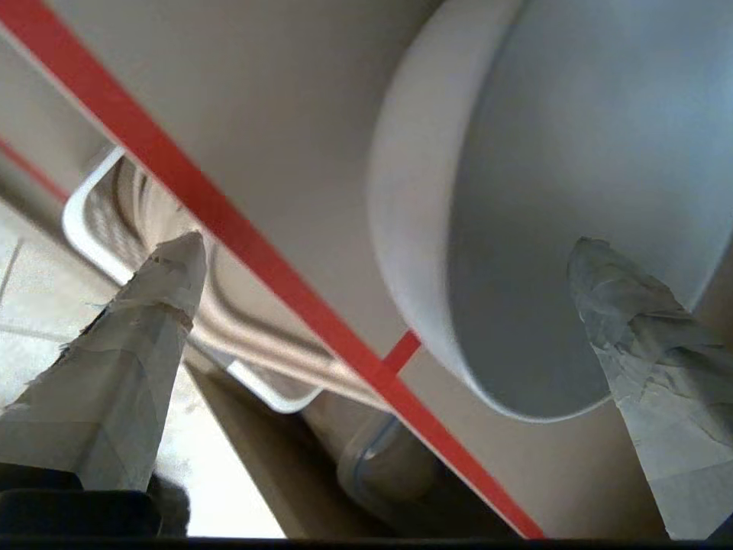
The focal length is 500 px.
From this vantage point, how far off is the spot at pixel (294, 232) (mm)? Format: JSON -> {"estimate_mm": 138}
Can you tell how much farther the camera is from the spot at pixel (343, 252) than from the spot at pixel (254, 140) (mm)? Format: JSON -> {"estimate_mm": 26}
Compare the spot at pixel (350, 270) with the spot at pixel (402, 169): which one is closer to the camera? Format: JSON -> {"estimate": "spot at pixel (402, 169)"}
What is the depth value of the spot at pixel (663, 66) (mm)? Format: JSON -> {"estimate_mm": 136}
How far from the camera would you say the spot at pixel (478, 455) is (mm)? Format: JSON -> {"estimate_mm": 228}
